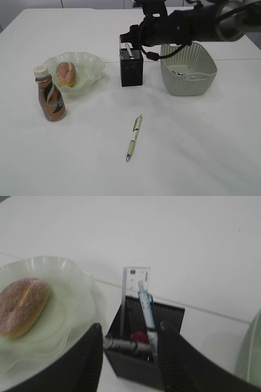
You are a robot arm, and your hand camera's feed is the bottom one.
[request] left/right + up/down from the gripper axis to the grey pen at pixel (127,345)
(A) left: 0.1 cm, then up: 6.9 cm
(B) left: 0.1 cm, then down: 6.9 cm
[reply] B
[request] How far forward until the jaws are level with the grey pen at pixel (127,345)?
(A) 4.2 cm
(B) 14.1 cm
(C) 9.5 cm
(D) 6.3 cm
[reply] D
